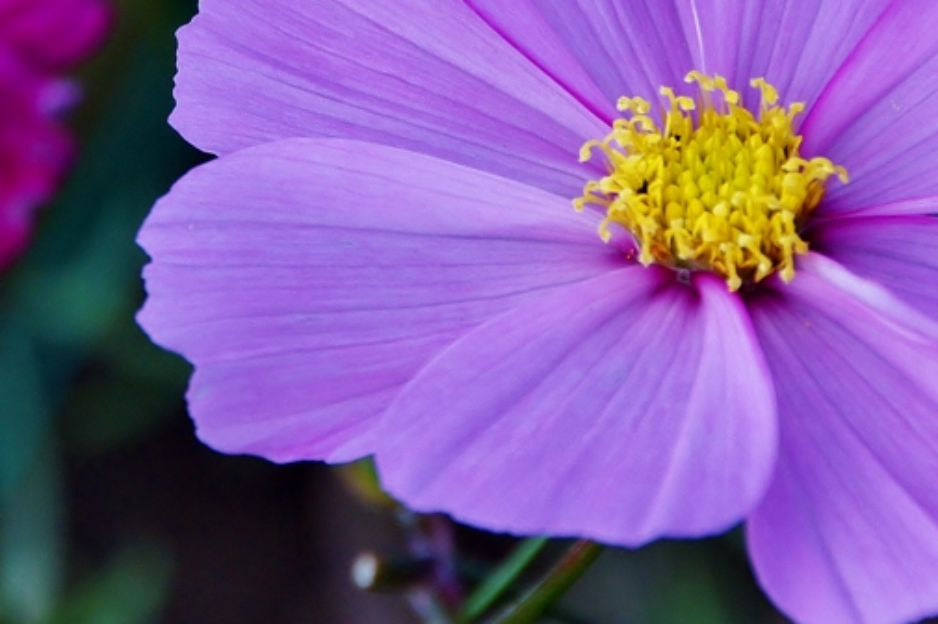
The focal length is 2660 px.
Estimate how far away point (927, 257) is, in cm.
16.7
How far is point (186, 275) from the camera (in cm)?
15.6
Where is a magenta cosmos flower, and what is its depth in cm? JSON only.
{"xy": [712, 168], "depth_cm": 17.3}
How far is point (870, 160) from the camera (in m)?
0.174
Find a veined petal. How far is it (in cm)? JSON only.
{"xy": [340, 285], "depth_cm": 16.0}
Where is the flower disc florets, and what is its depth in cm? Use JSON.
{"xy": [710, 182], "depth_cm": 17.2}
